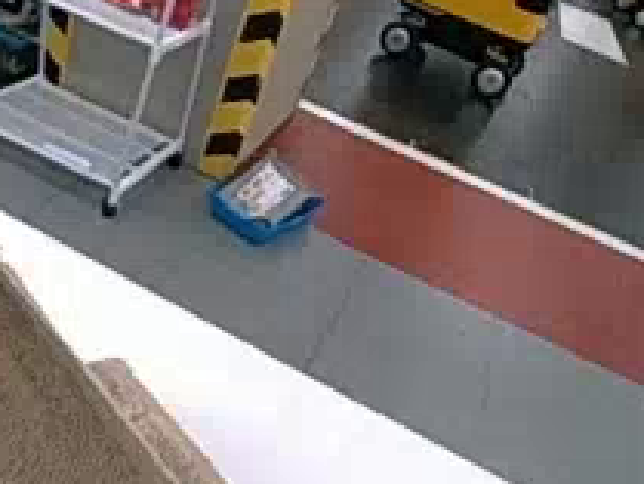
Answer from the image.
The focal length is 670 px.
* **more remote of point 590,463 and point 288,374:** point 590,463
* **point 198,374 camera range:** 32 cm
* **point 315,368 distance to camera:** 158 cm
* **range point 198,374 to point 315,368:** 128 cm
